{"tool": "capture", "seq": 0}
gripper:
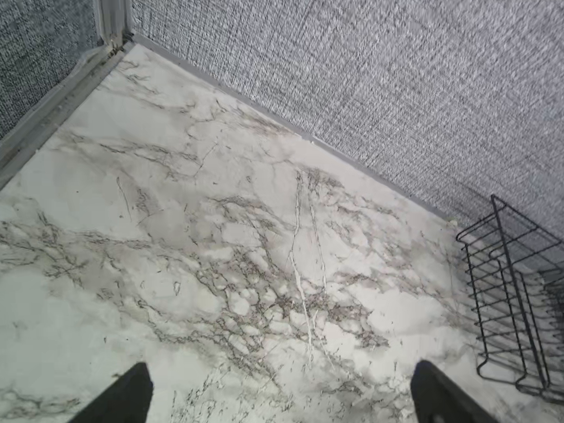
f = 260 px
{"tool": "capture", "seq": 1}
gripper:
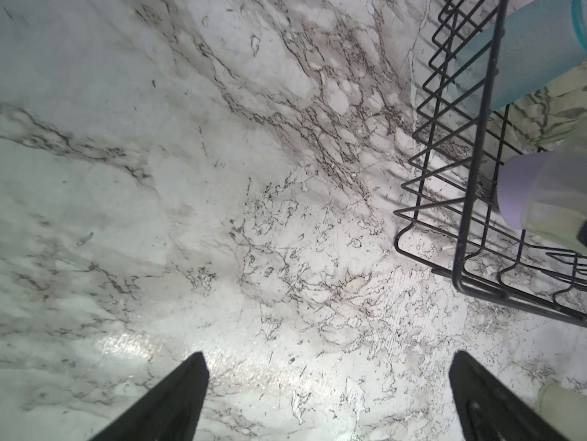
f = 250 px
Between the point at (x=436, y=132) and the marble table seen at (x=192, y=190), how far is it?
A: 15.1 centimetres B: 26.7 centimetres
B
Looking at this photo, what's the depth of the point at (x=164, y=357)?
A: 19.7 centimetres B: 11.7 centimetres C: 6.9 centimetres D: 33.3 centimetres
A
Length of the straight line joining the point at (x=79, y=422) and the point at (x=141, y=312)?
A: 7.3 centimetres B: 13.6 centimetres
A
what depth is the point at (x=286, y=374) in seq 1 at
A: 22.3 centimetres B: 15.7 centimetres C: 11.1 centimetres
A
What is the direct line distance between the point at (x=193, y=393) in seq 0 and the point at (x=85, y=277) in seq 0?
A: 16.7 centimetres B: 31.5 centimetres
A
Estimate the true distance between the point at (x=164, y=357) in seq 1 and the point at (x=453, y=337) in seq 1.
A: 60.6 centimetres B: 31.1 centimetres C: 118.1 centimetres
B
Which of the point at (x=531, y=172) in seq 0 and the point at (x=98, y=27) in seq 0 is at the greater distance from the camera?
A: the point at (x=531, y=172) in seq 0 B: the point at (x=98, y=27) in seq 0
A
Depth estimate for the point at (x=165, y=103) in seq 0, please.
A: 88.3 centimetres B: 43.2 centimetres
B
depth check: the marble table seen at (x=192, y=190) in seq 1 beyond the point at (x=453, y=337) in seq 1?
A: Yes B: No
B
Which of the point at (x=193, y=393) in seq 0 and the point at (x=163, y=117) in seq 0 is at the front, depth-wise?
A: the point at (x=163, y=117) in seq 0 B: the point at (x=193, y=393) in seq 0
B
